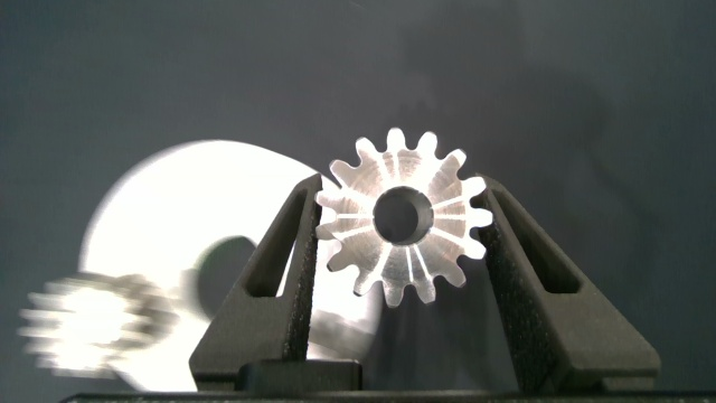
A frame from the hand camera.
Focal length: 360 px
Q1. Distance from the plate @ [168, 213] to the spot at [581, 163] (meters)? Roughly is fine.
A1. Roughly 0.21 m in a straight line.

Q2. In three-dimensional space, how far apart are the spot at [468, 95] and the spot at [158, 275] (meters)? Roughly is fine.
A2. roughly 0.18 m

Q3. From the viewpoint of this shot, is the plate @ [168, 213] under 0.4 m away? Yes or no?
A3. yes

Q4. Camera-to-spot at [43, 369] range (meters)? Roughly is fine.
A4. About 0.19 m.

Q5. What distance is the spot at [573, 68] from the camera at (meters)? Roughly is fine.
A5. The depth is 0.19 m.

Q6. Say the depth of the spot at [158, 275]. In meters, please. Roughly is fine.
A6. 0.18 m from the camera.

